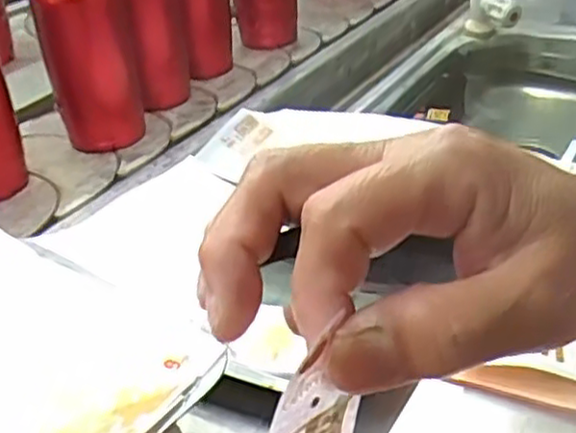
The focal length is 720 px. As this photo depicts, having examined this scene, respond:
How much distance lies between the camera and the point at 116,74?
0.752 meters

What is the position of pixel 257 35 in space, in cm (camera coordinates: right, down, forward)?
(-4.1, -24.9, 99.7)

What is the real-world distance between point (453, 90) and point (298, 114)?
1.022 feet

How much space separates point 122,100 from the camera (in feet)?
2.491

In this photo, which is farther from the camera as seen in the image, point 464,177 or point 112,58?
point 112,58

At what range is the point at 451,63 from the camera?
97.4 centimetres

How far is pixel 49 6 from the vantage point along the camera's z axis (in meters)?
0.686

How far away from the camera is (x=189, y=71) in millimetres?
886

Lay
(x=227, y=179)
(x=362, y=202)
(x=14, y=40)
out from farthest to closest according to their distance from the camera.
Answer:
(x=14, y=40) → (x=227, y=179) → (x=362, y=202)

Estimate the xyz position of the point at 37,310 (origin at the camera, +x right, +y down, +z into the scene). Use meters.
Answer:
(-0.162, 0.061, 0.485)

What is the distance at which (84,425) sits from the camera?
39.0 cm

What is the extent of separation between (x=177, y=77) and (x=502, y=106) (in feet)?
1.476

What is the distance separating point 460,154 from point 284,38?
83.8cm

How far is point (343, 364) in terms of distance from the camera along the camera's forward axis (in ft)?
0.557

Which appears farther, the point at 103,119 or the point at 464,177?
the point at 103,119

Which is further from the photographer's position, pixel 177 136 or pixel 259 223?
pixel 177 136

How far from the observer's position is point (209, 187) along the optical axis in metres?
0.686

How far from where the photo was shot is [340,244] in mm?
171

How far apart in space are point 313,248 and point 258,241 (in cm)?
2.4

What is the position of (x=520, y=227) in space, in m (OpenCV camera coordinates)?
(0.059, 0.003, 0.177)

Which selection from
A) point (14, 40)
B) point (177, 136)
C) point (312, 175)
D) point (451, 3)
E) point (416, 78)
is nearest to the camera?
point (312, 175)

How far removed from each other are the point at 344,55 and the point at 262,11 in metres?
0.130

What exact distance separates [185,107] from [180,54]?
6.2 cm
